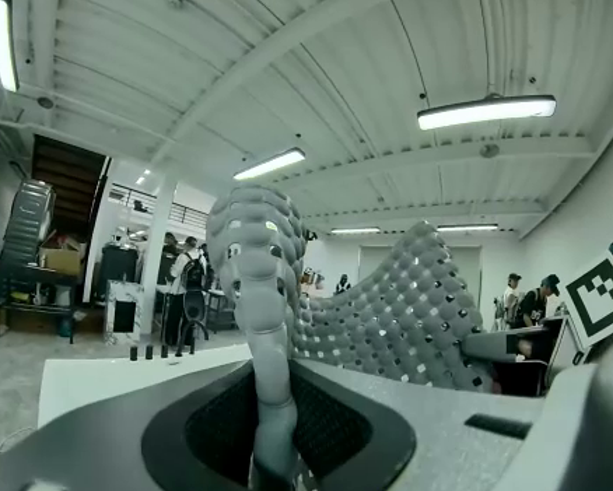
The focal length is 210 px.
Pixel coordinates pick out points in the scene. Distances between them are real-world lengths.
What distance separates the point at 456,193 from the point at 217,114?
3.726m

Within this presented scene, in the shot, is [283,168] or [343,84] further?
[283,168]

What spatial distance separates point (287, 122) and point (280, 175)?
1.253 metres

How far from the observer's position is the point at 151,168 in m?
2.672

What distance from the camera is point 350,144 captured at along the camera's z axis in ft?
8.101

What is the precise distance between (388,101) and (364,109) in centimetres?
24.2

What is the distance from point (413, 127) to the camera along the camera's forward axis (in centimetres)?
202.8

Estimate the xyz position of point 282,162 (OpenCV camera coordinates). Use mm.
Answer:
(-271, -977, 2409)

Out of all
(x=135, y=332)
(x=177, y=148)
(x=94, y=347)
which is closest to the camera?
(x=94, y=347)

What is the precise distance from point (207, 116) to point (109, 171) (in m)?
2.028

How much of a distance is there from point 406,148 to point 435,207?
76.06 inches

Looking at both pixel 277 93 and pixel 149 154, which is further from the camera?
pixel 149 154

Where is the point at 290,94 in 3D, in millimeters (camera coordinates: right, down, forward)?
(-110, -1418, 1766)

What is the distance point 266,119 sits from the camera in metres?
2.107

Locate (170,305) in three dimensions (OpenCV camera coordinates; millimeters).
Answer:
(-1816, 805, 2402)

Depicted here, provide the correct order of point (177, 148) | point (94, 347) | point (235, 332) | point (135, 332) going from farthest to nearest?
point (235, 332) > point (177, 148) > point (135, 332) > point (94, 347)

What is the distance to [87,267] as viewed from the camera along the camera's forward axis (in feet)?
6.689

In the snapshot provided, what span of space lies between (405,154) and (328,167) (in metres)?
1.066

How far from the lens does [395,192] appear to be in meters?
3.574

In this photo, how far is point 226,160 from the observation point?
2.920 metres

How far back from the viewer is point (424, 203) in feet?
12.518

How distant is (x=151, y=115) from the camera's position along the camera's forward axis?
1852mm

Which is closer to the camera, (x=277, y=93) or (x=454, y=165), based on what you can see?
(x=277, y=93)
